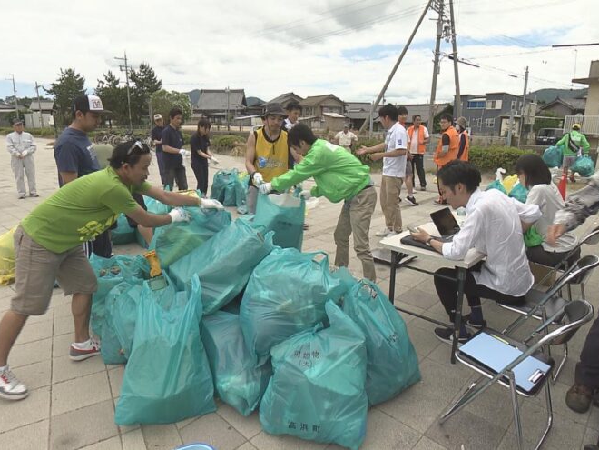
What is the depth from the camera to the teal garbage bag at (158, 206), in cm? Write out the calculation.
Edge pixels: (144, 197), (171, 208)
Physical size across the line of sight ≈ 31.0 cm
Size in the image = sqrt((171 - 144)^2 + (208 - 197)^2) = 29 px
Focal length ≈ 400 px
Depth = focal length * physical size / size in the image = 400 * 31.0 / 29 = 427.6 cm
